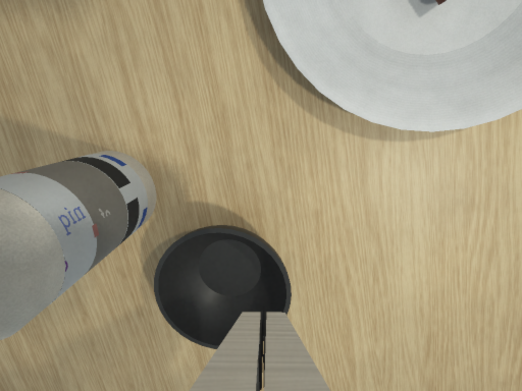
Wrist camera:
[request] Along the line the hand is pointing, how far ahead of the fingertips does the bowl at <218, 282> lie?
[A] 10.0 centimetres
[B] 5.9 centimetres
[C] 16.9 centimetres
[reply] A
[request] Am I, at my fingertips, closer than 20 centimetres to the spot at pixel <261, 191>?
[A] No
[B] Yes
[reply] B
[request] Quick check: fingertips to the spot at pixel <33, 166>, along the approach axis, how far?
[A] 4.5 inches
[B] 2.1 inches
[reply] A
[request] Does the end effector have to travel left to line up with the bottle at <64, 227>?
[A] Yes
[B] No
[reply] A
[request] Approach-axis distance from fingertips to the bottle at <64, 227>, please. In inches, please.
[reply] 0.7 inches
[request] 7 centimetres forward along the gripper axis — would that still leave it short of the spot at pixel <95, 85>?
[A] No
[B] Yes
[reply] B
